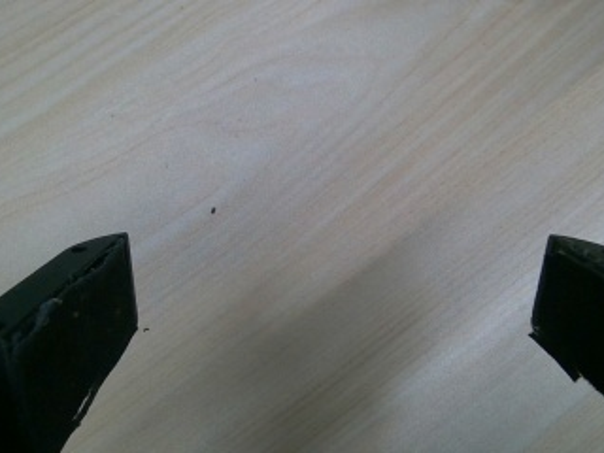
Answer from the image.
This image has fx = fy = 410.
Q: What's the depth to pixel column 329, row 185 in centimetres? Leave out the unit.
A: 14.1
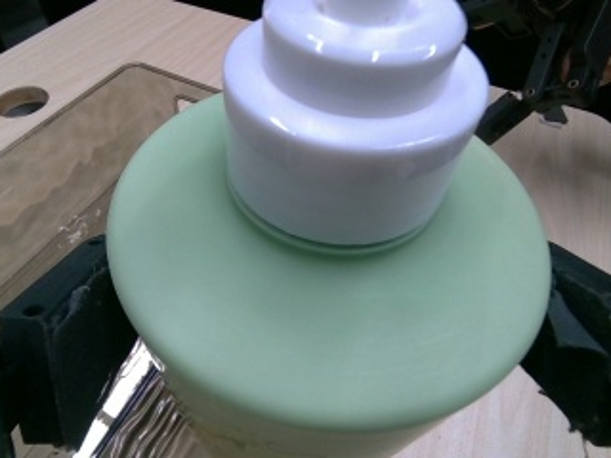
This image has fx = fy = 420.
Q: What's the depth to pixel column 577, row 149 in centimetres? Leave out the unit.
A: 39.5
